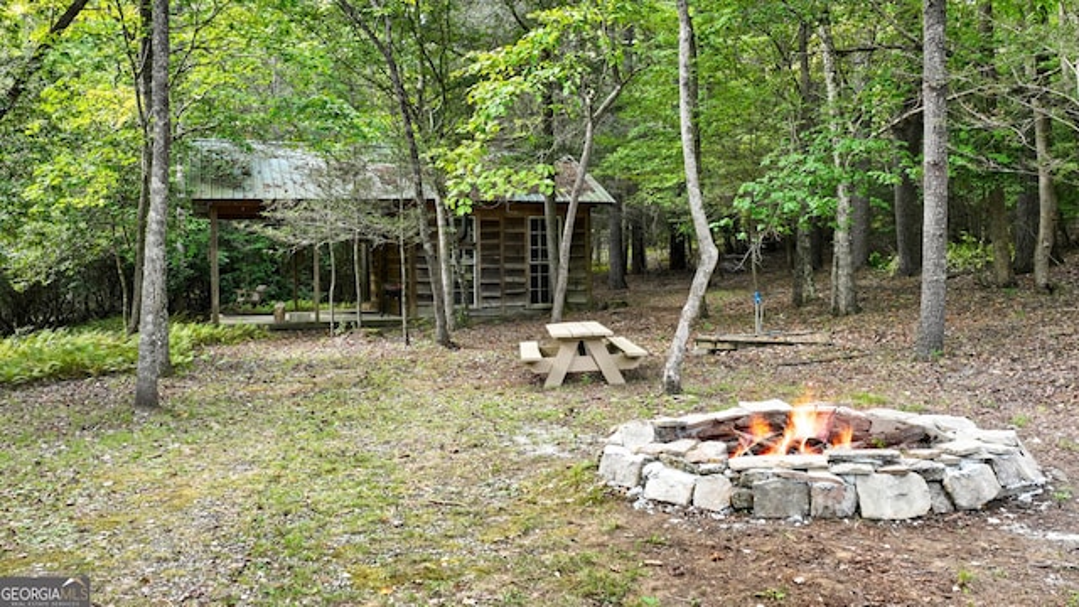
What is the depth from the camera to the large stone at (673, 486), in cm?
490.6
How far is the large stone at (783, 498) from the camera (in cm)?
461.7
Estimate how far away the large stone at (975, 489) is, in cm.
462.9
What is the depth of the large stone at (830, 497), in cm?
457.0
